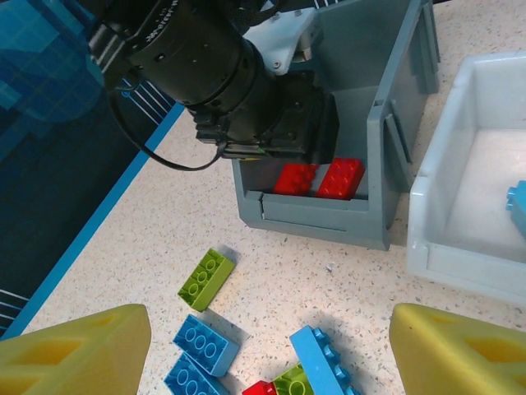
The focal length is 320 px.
Input: From the camera's view, which side of the gripper is the blue brick @ [209, 349] not on, right or left?
A) left
B) right
Output: B)
Input: With the gripper at the image centre, which of its sides is more likely to bump the grey bin @ [376, 58], left or right?
A) right
B) left
Output: A)
